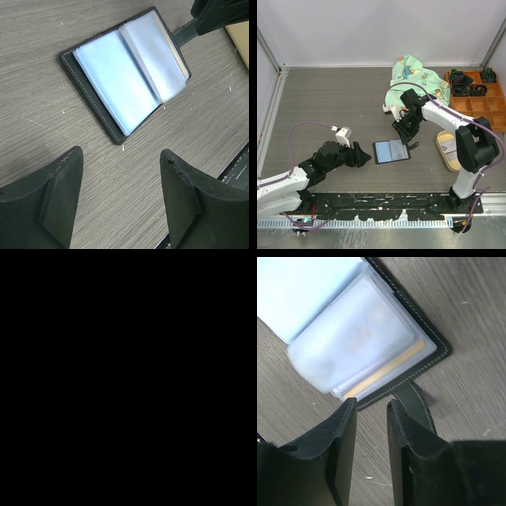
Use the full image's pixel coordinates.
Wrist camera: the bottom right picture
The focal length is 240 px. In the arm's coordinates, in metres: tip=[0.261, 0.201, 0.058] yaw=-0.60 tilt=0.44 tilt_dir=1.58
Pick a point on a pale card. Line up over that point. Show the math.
Pale card: pixel (356, 340)
Where the gripper would land: (384, 373)
Offset right in the image ~ -0.020 m
Offset up in the image ~ 0.025 m
Image right, in the arm's axes = (cos(yaw), sin(yaw)) = (cos(-0.60), sin(-0.60)) = (0.825, -0.565)
Image up, in the arm's axes = (-sin(yaw), cos(yaw)) = (0.565, 0.825)
Move = offset right * image right + offset up * image up = -0.020 * (0.825, -0.565) + 0.025 * (0.565, 0.825) = (-0.002, 0.032) m
Goal = tip + move = (0.261, 0.201) + (-0.002, 0.032) = (0.259, 0.233) m
Length of the move = sqrt((-0.002)**2 + 0.032**2) = 0.032 m
Lined up already (within 0.02 m)? 0.032 >= 0.02, so no
